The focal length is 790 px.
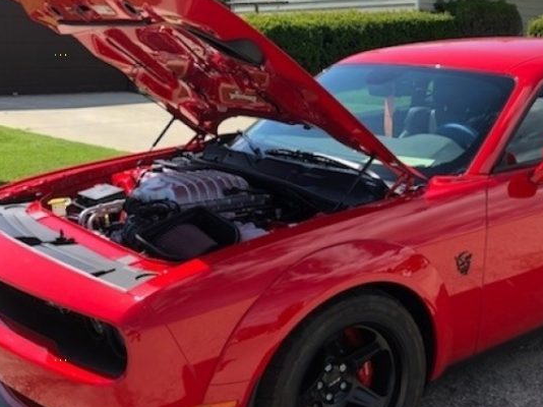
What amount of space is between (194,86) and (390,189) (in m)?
1.19

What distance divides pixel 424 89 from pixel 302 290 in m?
1.52

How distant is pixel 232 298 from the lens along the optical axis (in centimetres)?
248

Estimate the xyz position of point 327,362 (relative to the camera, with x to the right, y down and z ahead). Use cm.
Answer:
(20, 57, 280)

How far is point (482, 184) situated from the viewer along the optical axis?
3.14 metres

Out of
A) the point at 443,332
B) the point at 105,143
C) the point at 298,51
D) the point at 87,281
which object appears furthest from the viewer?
the point at 298,51

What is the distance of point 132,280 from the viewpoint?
2533 millimetres

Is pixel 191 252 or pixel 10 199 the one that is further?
pixel 10 199

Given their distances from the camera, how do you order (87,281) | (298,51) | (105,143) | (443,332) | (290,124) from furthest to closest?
1. (298,51)
2. (105,143)
3. (290,124)
4. (443,332)
5. (87,281)

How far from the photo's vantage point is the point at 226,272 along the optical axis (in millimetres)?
2516

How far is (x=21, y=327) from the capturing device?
2804 millimetres

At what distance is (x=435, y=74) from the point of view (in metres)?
3.75

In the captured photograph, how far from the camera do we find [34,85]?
58.3 feet

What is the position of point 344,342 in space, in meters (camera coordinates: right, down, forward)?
(0.27, 0.51, 2.89)

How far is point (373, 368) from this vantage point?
2981mm

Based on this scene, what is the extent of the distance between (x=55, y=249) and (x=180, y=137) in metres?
7.01

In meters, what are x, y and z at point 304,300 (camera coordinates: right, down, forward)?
(0.11, 0.32, 2.59)

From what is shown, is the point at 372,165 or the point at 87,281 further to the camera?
the point at 372,165

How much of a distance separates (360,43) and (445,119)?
12242 mm

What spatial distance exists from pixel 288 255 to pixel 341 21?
43.1ft

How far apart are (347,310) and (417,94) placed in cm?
140

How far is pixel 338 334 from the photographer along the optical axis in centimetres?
274

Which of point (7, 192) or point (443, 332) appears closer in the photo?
point (443, 332)
